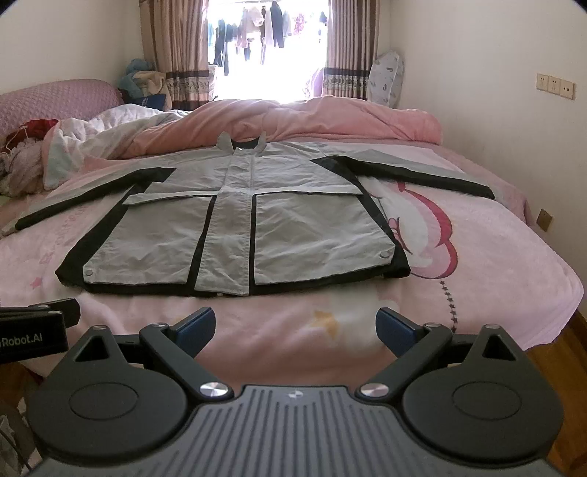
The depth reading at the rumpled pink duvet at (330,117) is 42 inches.
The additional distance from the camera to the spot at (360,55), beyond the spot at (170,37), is 17 inches.
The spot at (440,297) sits 12 inches from the camera.
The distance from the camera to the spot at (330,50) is 88 inches.
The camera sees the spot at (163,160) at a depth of 29 inches.
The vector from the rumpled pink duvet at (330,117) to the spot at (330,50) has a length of 72 inches.
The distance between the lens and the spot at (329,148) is 30 inches.
